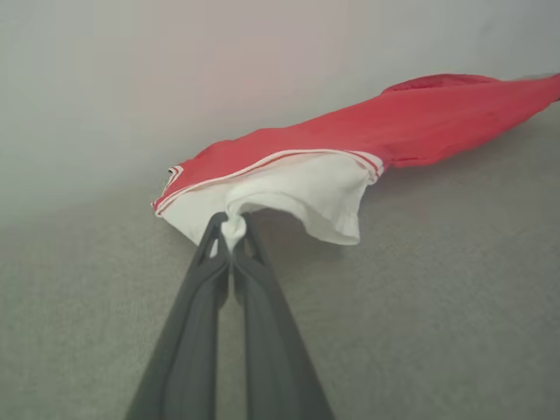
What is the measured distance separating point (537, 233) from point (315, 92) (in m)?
0.381

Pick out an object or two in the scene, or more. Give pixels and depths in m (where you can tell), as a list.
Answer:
- white sleeve (301,192)
- pale plain wall (45,87): 0.336 m

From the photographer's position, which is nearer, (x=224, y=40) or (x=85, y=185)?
(x=224, y=40)

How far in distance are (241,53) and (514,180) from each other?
36.6 cm

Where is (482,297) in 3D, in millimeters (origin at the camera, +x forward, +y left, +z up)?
(196, -127, -55)

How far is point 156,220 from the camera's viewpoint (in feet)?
0.833

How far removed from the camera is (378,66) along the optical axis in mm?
530

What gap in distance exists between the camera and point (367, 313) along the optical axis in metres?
0.187

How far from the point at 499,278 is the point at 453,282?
0.103 feet

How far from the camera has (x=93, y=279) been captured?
0.677 feet

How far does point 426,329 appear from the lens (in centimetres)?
18.1

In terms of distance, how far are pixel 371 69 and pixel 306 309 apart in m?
0.487

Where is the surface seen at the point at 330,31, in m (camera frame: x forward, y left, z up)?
(0.452, -0.080, 0.281)

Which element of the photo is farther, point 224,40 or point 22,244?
point 224,40

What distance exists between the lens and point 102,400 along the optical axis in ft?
0.485

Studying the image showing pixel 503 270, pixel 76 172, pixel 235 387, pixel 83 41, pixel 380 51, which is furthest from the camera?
pixel 380 51

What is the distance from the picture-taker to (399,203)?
0.853 ft

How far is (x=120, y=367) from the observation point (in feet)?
0.528
